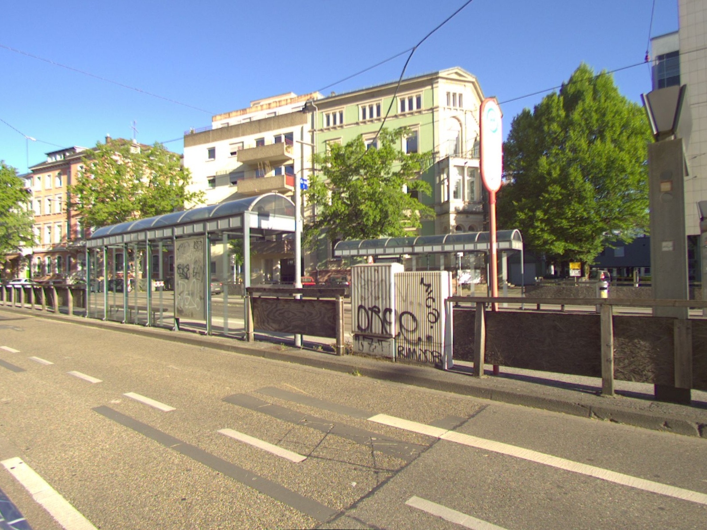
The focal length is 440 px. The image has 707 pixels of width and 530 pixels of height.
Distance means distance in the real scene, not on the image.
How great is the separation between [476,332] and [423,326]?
2.58 feet

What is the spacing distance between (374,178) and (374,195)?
3.10 metres

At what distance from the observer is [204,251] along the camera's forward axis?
9667 mm

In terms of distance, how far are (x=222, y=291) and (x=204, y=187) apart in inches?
1455

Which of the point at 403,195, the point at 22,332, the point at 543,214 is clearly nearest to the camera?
the point at 22,332

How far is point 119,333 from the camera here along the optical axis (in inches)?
430

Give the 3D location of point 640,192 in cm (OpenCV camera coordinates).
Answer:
(1697, -416, 2699)

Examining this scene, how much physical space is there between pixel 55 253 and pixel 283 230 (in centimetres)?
5717

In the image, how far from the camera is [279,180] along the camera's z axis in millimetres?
37492

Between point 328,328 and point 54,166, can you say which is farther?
point 54,166

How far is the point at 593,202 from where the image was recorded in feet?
88.5

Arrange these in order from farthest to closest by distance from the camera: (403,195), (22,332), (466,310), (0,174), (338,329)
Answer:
(0,174) > (403,195) > (22,332) > (338,329) > (466,310)

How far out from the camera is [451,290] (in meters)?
6.31

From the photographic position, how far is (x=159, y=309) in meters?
11.4

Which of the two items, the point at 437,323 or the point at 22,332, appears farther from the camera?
the point at 22,332

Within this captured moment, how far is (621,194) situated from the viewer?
28.4 meters

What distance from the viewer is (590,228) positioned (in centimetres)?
2728

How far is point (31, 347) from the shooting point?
8.93m

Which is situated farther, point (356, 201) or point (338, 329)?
point (356, 201)

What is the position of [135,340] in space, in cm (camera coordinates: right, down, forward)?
(-502, 169, 991)

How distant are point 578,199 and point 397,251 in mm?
14148

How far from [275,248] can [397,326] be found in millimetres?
32106

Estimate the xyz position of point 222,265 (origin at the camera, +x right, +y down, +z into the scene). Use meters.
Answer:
(-2.76, 0.01, 9.16)
